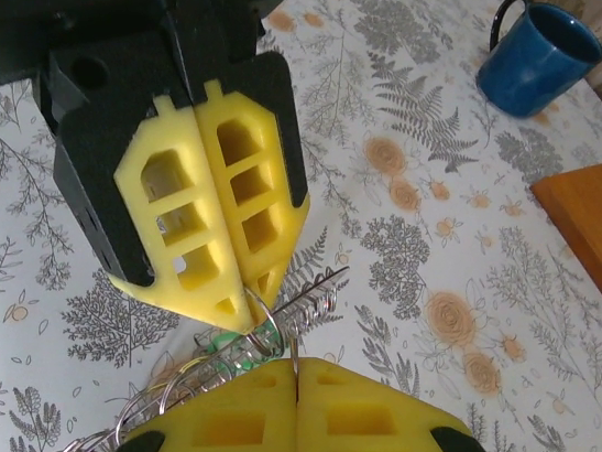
Looking at this photo, what's the depth of the surface at column 416, row 363 (cm)?
About 29.4 centimetres
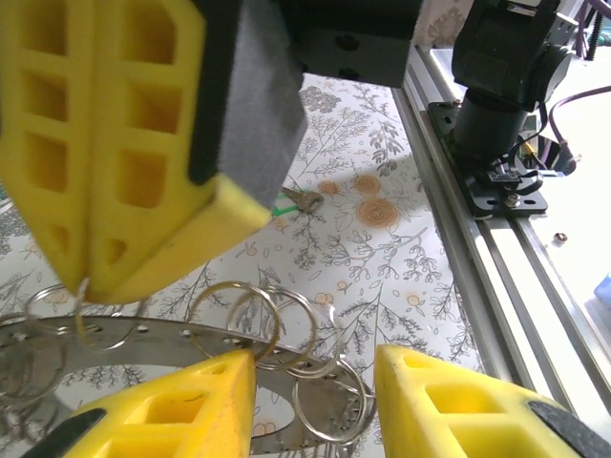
Looking at this photo, what's the depth of the surface at column 327, row 400 (cm)?
About 13.2 centimetres
